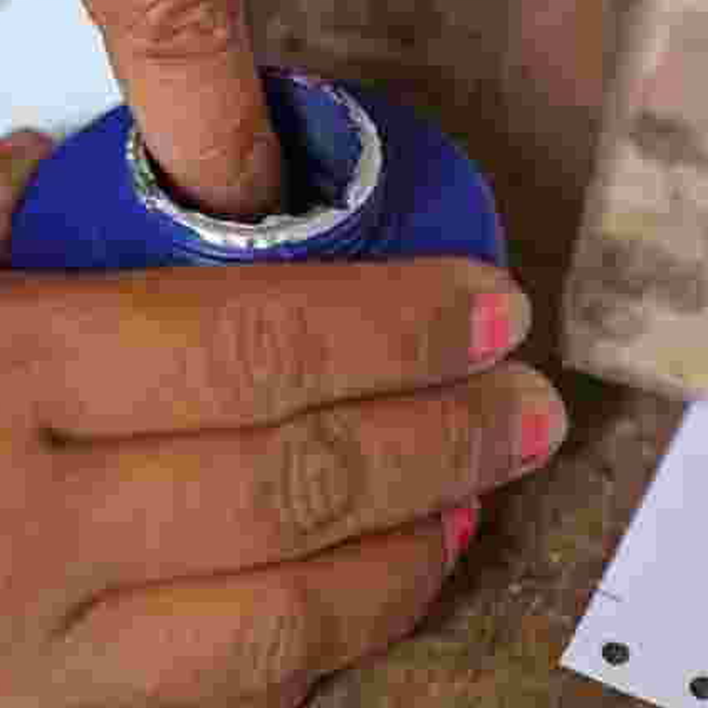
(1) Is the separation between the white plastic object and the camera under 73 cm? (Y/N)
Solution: Y
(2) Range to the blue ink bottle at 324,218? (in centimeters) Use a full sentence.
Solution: Seen from the camera, the blue ink bottle at 324,218 lies at a depth of 34.8 cm.
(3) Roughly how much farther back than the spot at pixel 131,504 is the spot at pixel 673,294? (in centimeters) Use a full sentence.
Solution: Depth-wise, the spot at pixel 673,294 exceeds the spot at pixel 131,504 by 6.6 cm.
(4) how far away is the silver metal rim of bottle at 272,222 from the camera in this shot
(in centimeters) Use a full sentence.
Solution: The camera is separated from the silver metal rim of bottle at 272,222 by 34.7 cm.
